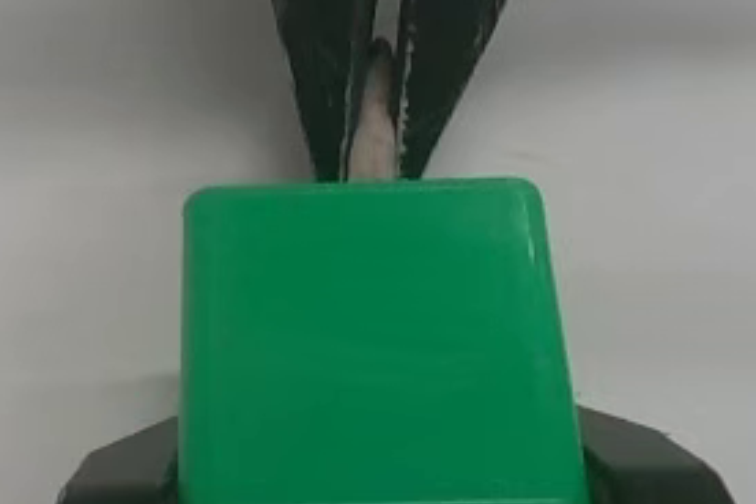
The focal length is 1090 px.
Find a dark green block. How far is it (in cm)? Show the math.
Position in the image: (379, 393)
Endpoints: (183, 412), (574, 406)
Size in the image = sqrt((574 - 183)**2 + (412 - 406)**2) = 391 px
Real size ~ 2.7 cm
Depth = focal length * real size / size in the image = 1090 * 2.7 / 391 = 7.5 cm
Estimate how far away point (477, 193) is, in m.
0.08
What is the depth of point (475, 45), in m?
0.10
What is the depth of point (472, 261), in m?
0.08
